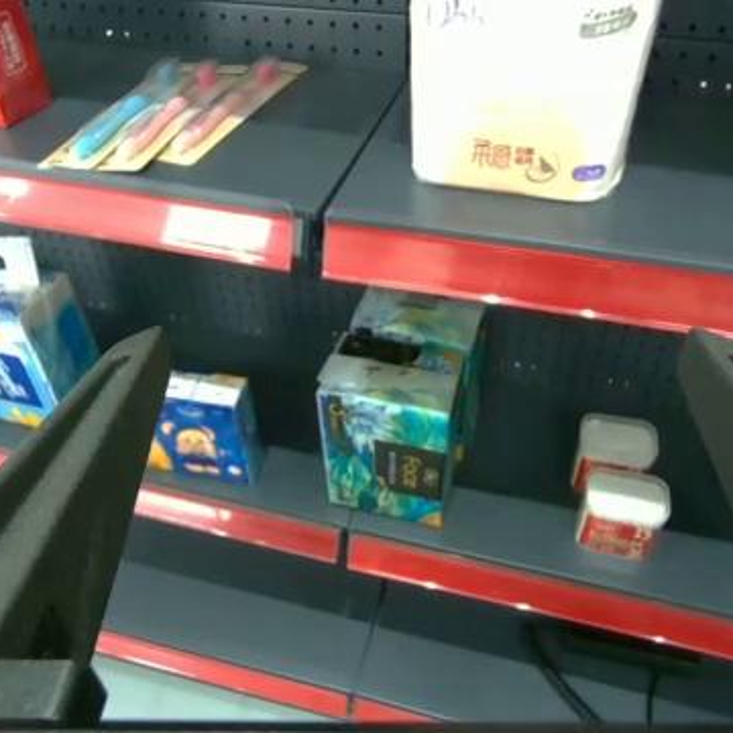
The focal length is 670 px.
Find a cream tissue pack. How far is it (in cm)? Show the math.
Pixel: (526, 68)
Edge pixels: (412, 100), (636, 100)
Apparent span = 636 - 412 = 224 px
True span: about 15.3 cm
Distance = focal length * true span / apparent span = 670 * 15.3 / 224 = 45.8 cm
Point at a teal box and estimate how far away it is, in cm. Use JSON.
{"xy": [15, 332], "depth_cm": 71.3}
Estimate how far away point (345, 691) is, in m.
0.933
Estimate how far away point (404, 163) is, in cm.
53.3
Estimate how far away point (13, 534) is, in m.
0.083
